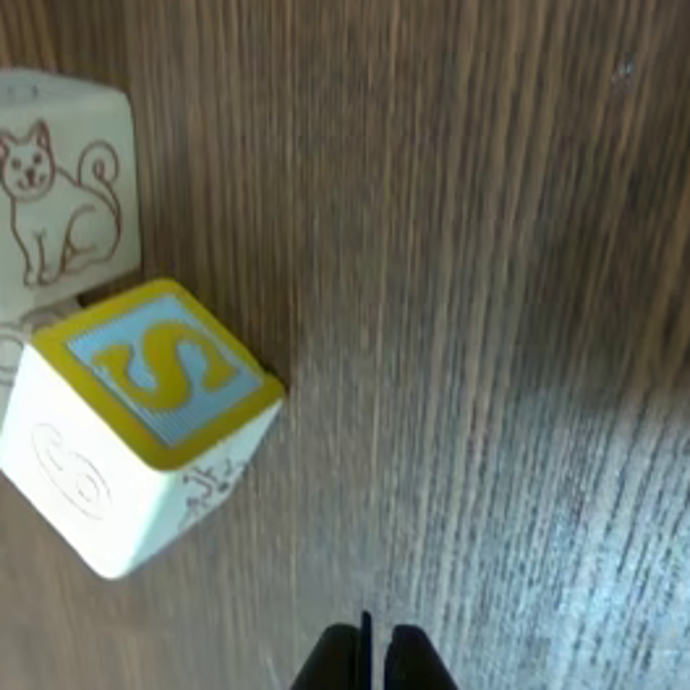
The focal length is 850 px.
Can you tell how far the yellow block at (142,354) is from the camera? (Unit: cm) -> 12.8 cm
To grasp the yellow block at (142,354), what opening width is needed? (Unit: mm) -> 29 mm
